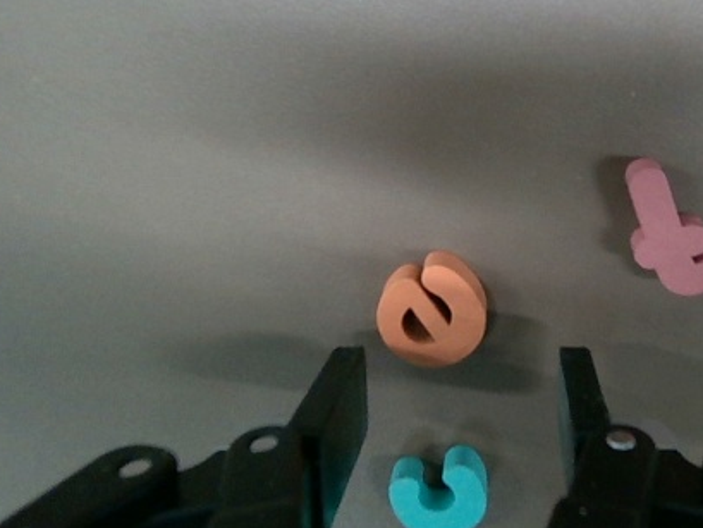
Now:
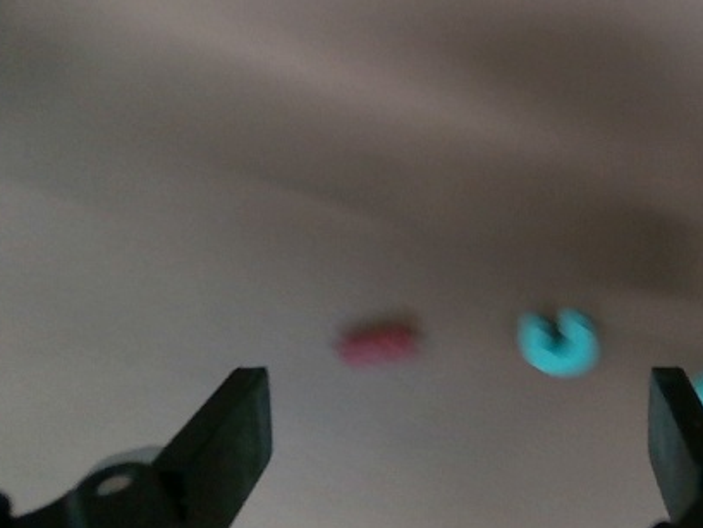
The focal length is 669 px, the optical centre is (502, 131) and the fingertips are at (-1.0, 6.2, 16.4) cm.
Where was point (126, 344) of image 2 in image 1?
out of view
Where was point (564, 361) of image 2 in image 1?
[446, 520]
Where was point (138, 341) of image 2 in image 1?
out of view
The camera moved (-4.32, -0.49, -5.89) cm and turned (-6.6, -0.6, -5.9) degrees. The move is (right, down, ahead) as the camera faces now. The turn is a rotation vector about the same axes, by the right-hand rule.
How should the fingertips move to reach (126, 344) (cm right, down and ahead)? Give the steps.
Same point in image 1: out of view, so can't triangulate
Estimated depth ≈ 25.4 cm
Right of the camera ≈ -14.4 cm
Down from the camera ≈ 8.2 cm
Offset = (right, down, depth) - fingertips = (-14.4, 8.2, 25.4) - (-1.0, 6.2, 16.4) = (-13.4, 2.0, 9.0) cm
Between the fingers? no
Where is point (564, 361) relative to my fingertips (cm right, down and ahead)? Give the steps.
Same point in image 1: (446, 520)
Lens distortion: small
Without the rotation = (446, 520) rotated by (6.6, 0.6, 5.9) degrees = (422, 416)
Disparity in x = 422 - 564 = -142 px
Pixels from centre = 422 - 502 = -80 px
Depth = (focal length * move right - pixels from centre * move ahead) / disparity = (669 * (-4.32) - (-80) * (-5.89)) / (-142) = (-2890.08 - 471.2) / (-142) = -3361.28 / (-142) = 23.7 cm
Right of the camera = (x - centre x) * depth / focal length = (564 - 502) * 23.7 / 669 = 2.2 cm
Down from the camera = (y - centre y) * depth / focal length = (361 - 131) * 23.7 / 669 = 8.1 cm
Offset = (right, down, depth) - fingertips = (2.2, 8.1, 23.7) - (-1.0, 6.2, 16.4) = (3.2, 1.9, 7.3) cm
Between the fingers? no
